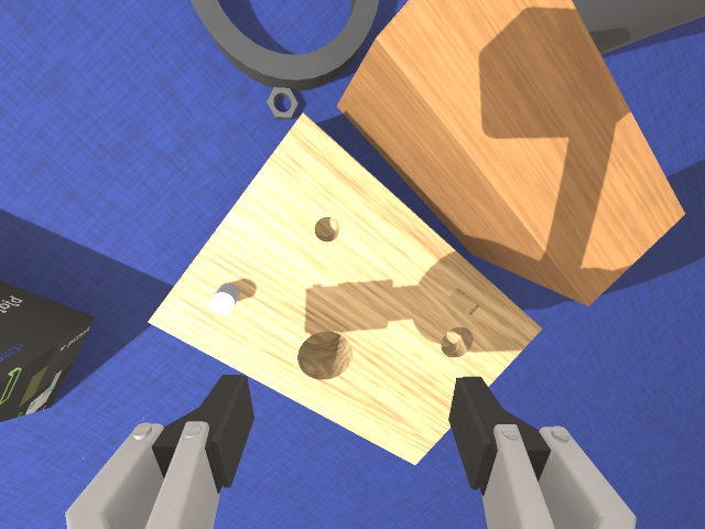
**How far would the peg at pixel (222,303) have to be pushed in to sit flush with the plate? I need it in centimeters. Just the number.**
1.4

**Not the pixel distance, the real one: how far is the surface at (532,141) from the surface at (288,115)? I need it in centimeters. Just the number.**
13.6

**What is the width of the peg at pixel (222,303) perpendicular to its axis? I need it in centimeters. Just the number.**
1.2

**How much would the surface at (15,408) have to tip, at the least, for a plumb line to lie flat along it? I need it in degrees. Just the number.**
0

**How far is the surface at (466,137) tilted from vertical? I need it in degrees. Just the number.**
88

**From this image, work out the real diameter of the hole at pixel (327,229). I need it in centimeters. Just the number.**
1.4

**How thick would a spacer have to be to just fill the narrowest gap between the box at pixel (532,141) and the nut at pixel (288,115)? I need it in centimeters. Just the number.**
2.4

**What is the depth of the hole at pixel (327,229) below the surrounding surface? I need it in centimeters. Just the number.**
1.4

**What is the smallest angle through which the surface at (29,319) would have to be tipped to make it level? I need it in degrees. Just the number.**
90

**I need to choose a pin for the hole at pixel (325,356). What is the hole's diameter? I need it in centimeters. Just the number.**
3.4

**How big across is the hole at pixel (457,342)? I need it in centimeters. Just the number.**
2.3

